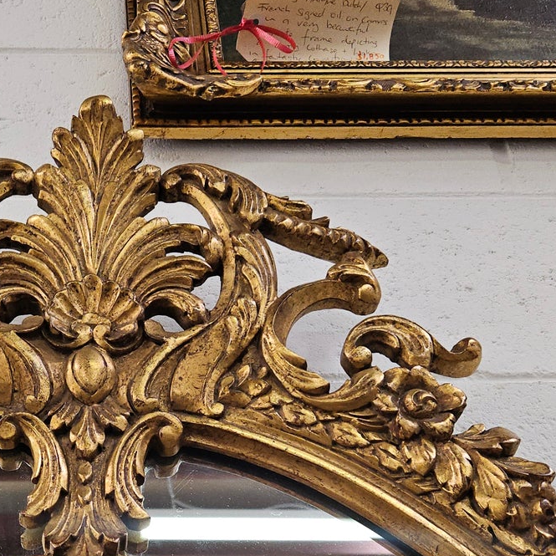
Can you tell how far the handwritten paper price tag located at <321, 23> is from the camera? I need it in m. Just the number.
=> 1.78
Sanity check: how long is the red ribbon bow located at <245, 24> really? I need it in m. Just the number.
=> 0.13
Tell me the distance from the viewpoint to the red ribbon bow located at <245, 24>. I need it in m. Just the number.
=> 1.73
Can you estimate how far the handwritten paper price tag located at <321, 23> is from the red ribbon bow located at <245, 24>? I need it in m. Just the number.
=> 0.10
